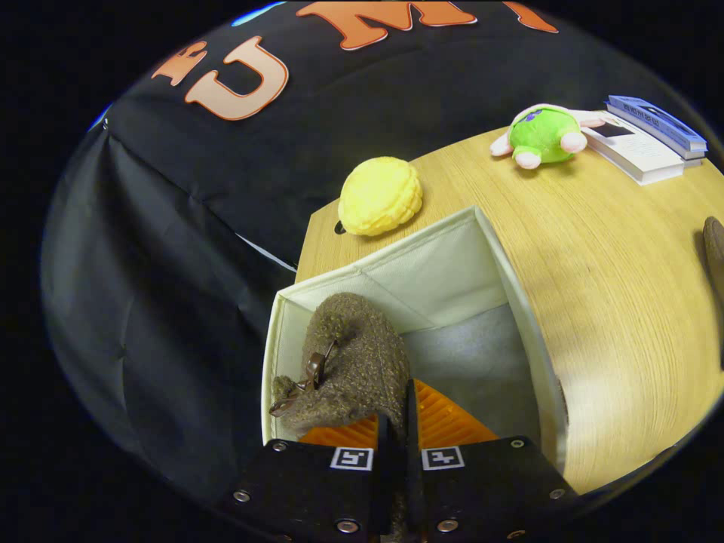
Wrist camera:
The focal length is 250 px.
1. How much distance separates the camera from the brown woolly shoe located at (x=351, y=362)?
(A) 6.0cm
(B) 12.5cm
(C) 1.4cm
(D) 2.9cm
B
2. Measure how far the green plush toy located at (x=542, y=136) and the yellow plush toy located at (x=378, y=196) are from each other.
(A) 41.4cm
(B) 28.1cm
B
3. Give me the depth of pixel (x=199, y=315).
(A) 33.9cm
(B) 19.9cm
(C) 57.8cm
C
